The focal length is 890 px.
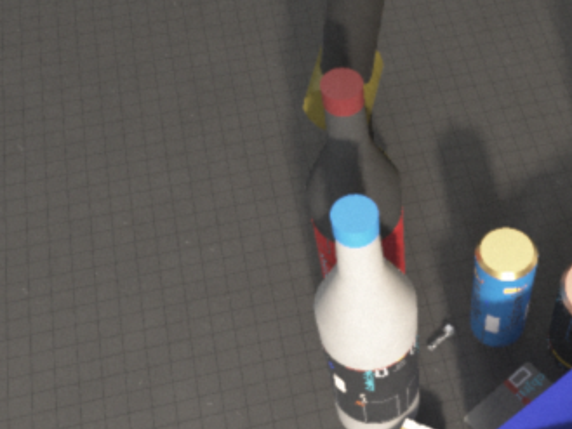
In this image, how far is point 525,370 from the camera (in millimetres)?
804

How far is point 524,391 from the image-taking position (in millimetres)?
793

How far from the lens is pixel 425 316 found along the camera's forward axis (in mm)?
854

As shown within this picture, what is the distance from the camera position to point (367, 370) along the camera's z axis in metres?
0.669

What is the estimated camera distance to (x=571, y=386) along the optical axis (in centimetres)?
61.4

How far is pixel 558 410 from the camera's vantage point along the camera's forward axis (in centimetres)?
63.5
